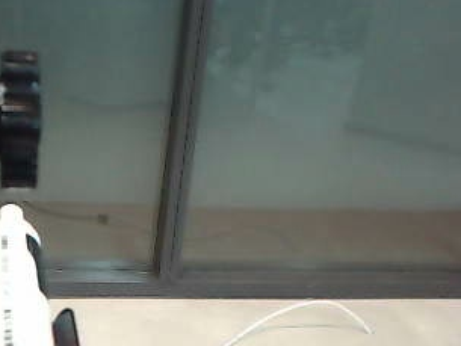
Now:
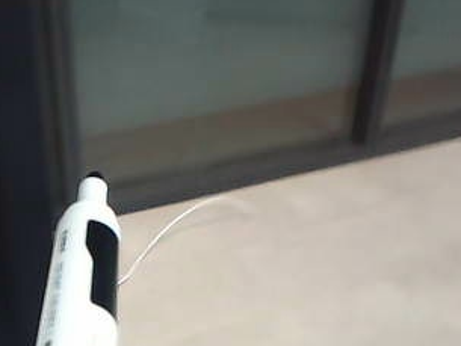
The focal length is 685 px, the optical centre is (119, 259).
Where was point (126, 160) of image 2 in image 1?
[230, 242]
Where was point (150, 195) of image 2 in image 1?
[250, 284]
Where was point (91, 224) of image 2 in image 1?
moved
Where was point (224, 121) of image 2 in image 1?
[348, 221]
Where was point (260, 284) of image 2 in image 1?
out of view
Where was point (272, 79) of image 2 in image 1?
[412, 186]
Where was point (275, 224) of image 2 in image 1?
[388, 345]
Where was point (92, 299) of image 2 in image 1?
moved
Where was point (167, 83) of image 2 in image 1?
[292, 167]
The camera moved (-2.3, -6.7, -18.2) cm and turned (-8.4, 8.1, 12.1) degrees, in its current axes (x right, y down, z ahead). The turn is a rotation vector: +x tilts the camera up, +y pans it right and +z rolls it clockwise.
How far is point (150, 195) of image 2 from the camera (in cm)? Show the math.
In image 1: (250, 284)
Lens distortion: small
Without the rotation = (250, 284) rotated by (8.4, -8.1, -12.1) degrees = (145, 167)
Shift in y = 167 - 195 = -28 px
Pixels from centre = 167 - 259 = -92 px
Depth = (focal length × move down - pixels from centre × move ahead) / shift = (685 × (-6.7) - (-92) × (-18.2)) / (-28) = (-4589.5 - 1674.4) / (-28) = -6263.9 / (-28) = 223.7 cm
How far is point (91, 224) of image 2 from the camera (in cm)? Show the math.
In image 1: it moved, so can't triangulate
Depth ≈ 15.9 cm
